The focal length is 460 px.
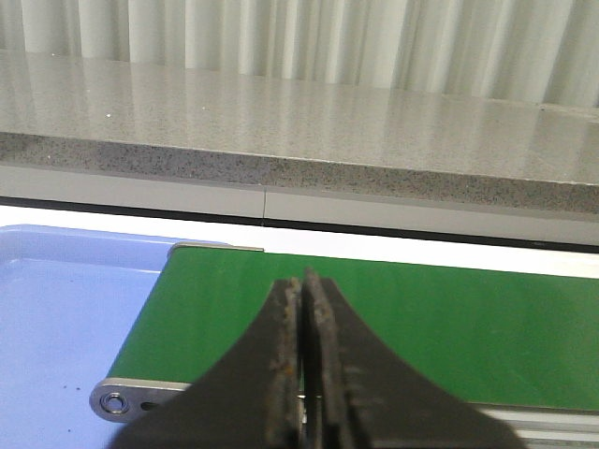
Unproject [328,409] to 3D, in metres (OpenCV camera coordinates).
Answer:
(0.004, 0.032, 0.072)

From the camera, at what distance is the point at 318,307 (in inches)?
4.02

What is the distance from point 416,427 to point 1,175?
2.100ft

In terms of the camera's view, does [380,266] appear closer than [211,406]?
No

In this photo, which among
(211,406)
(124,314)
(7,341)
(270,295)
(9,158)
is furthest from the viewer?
(9,158)

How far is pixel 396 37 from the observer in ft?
3.394

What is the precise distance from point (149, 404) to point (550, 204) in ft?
1.726

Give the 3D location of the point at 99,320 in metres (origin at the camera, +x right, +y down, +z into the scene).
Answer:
(-0.170, 0.099, 0.393)

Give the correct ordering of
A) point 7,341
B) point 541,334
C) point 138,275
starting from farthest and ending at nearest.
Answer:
point 138,275
point 7,341
point 541,334

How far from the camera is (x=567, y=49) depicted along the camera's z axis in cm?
102.5

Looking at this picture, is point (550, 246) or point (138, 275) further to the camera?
point (550, 246)

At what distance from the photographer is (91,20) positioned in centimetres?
105.8

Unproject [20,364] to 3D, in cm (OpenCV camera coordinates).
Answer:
(-20.7, 11.8, 34.1)

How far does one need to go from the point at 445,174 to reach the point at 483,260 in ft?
0.373

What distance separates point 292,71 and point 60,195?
656 millimetres

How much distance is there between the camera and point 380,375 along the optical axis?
0.239ft

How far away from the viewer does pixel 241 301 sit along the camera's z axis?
32.4 centimetres

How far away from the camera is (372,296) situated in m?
0.344

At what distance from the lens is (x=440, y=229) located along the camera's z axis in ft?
1.948

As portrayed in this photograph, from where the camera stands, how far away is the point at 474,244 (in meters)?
0.594

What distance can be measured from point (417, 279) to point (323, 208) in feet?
0.752

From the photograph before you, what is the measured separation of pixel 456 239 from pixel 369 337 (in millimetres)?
548

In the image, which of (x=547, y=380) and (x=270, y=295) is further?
(x=547, y=380)
